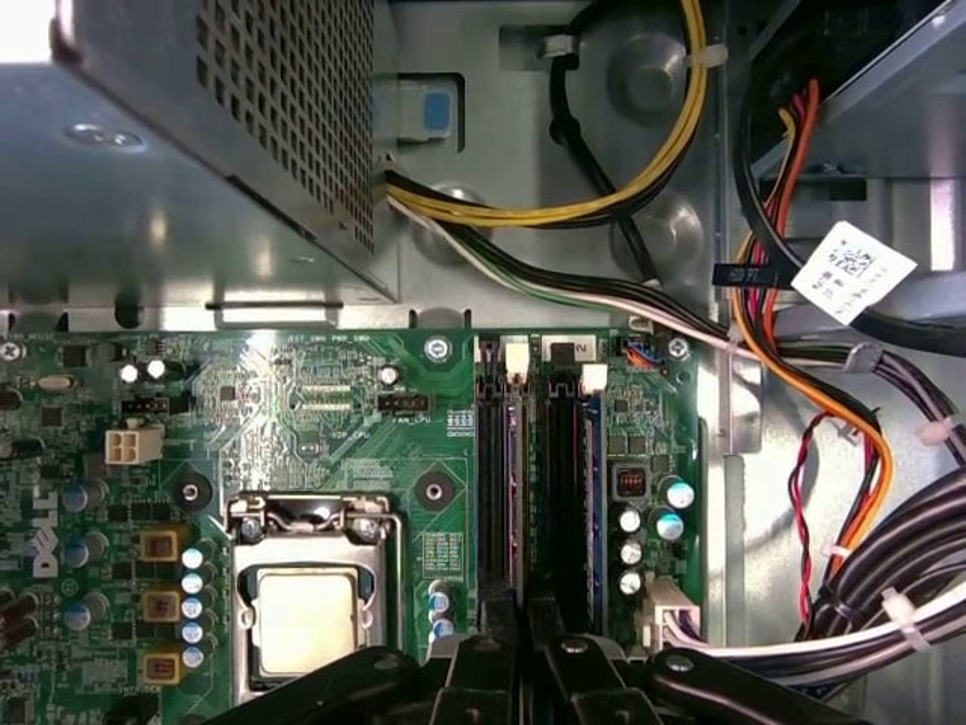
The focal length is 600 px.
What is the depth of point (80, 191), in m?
0.071
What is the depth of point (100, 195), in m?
0.074
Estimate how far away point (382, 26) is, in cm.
17.0
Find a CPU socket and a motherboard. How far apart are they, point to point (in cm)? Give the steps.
CPU socket: at (317, 559), depth ≈ 17.6 cm
Motherboard: at (236, 509), depth ≈ 17.9 cm
Gap across the image ≈ 2.9 cm
Depth gap = 17.9 - 17.6 = 0.3 cm
Total distance = √(gap across the image² + depth gap²) = √(2.9² + 0.3²) = 2.9 cm
